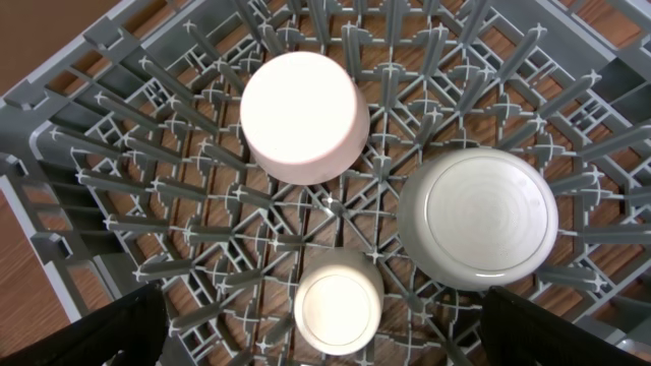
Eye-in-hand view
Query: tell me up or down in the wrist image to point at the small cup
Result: down
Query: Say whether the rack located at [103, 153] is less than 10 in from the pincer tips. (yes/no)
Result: No.
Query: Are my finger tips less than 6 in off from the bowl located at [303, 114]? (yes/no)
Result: No.
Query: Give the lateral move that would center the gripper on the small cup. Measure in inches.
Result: right by 0.4
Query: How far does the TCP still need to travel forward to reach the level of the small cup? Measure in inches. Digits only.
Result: 3.5
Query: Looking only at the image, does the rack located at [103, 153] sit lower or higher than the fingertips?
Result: Higher.
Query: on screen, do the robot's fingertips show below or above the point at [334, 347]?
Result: Above.
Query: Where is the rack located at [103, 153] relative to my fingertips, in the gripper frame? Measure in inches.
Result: left by 9.4 / down by 1.9 / forward by 10.3
